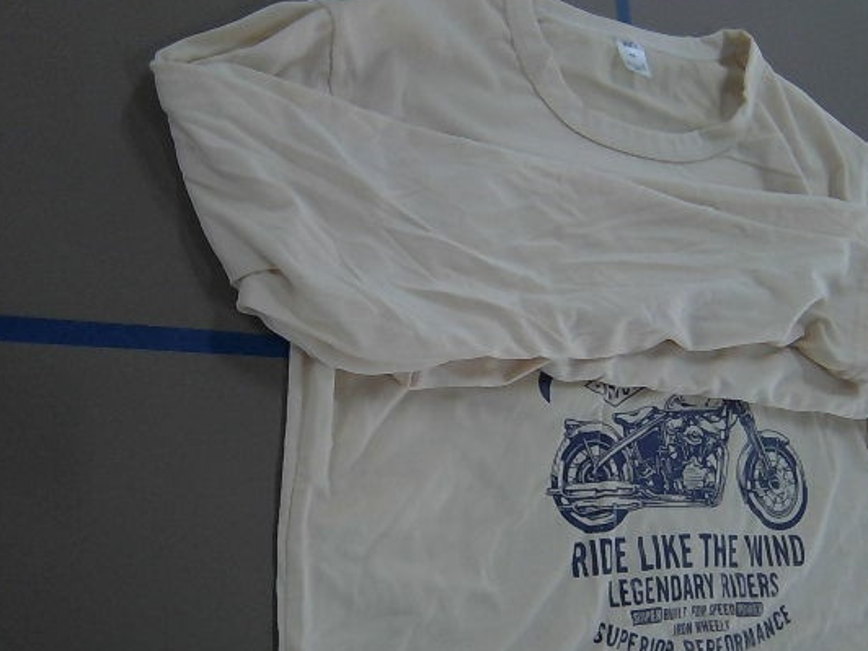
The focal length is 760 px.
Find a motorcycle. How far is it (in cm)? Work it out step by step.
Pixel: (655, 457)
Edge pixels: (676, 395), (677, 506)
Apparent size = sqrt((677 - 676)**2 + (506 - 395)**2) = 111 px
True size ~ 5.9 cm
Depth = focal length * true size / apparent size = 760 * 5.9 / 111 = 40.4 cm
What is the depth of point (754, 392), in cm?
42.2
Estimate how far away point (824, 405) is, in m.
0.439
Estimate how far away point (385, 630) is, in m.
0.320
